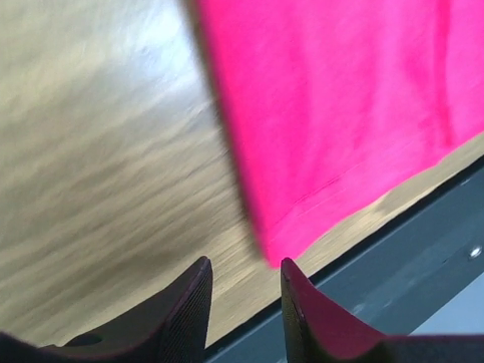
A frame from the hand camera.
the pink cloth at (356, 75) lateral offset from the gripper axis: Right by 5cm
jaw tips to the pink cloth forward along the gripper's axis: 7cm
